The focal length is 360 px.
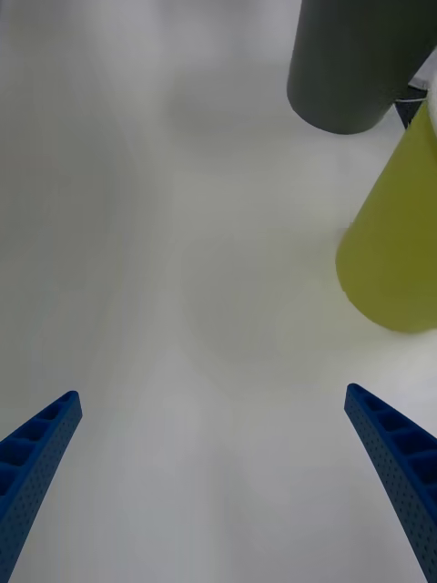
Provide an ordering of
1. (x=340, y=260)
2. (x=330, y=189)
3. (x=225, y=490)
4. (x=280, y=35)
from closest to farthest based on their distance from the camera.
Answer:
(x=225, y=490) → (x=340, y=260) → (x=330, y=189) → (x=280, y=35)

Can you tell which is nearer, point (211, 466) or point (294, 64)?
point (211, 466)

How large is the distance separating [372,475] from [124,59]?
67.7 centimetres

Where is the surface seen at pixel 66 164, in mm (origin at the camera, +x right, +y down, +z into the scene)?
(-202, -177, 483)

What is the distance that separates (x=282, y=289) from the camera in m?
0.440

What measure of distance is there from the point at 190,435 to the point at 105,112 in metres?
0.463

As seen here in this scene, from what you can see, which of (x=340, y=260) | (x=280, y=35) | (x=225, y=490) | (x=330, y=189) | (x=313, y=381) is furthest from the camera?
(x=280, y=35)

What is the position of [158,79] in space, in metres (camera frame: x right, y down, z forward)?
(-0.088, -0.339, 0.559)

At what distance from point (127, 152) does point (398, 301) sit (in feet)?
1.301

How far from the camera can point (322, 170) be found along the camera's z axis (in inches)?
20.27

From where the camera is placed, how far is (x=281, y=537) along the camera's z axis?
1.114ft

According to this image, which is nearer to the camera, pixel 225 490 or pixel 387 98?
pixel 225 490

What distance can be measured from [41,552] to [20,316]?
0.756 ft

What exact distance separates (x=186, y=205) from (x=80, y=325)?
0.204 meters

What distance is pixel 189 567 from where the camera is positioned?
0.323m

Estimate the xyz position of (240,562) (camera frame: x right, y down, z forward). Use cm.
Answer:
(2.4, 24.9, 32.9)

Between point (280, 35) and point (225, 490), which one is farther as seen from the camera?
point (280, 35)

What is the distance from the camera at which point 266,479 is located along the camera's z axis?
358mm

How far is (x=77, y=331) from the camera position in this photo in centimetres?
39.6

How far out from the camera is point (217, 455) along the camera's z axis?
1.188ft

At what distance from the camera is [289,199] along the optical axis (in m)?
0.492

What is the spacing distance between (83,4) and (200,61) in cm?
23.9

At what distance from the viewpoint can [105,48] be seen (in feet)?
1.892
